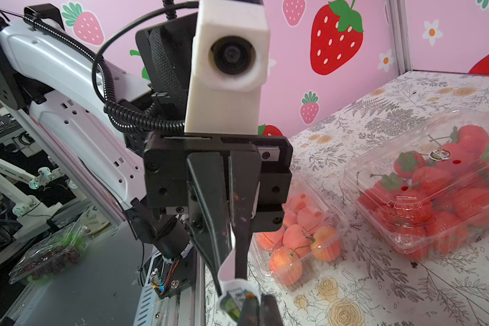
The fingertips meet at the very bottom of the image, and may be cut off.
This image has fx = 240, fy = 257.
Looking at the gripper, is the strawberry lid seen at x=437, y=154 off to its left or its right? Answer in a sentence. The lateral correction needed for the strawberry lid seen at x=437, y=154 is to the right.
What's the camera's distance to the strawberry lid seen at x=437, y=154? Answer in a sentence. The estimated depth of the strawberry lid seen at x=437, y=154 from the camera is 28.9 cm.
